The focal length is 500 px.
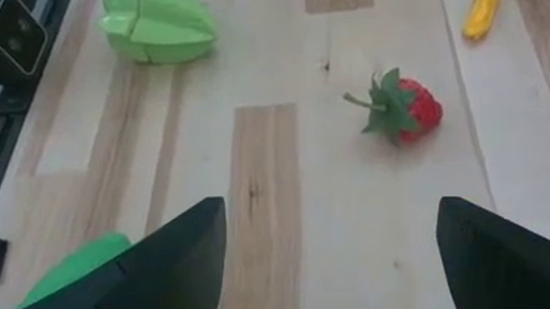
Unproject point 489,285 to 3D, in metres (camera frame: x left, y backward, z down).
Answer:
(-0.037, -0.084, 0.022)

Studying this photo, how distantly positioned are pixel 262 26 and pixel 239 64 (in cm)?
3.5

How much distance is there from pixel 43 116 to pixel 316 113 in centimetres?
17.7

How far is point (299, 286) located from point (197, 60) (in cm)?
16.5

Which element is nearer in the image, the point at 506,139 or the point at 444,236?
the point at 444,236

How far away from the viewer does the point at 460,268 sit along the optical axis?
9.4 cm

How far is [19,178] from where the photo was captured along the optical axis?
0.973 ft

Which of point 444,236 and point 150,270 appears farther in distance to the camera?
point 444,236

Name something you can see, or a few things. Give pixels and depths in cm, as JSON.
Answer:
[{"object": "small yellow-orange stick", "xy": [485, 2], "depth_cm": 29.6}]

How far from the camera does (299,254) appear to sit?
0.241 m

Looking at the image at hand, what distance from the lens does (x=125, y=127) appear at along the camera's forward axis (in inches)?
11.91

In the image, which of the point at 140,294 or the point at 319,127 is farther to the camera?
the point at 319,127

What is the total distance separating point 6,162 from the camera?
1.000 ft

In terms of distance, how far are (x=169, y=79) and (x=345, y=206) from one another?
0.471 feet

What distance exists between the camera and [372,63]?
0.295 metres

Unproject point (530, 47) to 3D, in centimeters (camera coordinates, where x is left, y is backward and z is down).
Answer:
(-14.9, -28.1, -6.2)

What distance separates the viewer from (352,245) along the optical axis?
0.238 m

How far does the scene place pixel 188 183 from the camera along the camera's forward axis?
0.896 ft
